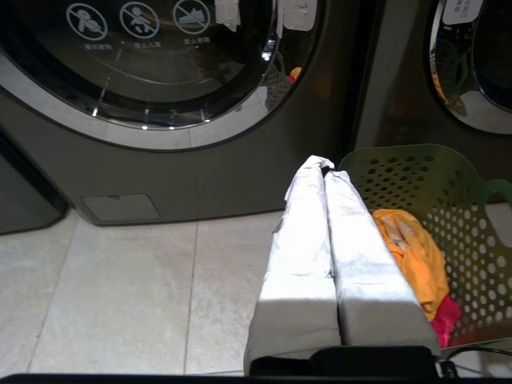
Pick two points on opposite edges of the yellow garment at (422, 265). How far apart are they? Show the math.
Physical size: about 23.2 cm
Opposite edges: (392, 210), (442, 300)
Size in the image = sqrt((442 - 392)^2 + (300 - 210)^2) = 103 px
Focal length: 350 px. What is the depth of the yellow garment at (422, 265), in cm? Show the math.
Distance from the camera = focal length * physical size / size in the image = 350 * 23.2 / 103 = 78.8 cm
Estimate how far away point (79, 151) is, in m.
0.68
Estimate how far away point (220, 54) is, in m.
0.56
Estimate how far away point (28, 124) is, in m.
0.62
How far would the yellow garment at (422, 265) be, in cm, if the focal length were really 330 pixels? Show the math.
Distance from the camera = focal length * physical size / size in the image = 330 * 23.2 / 103 = 74.3 cm
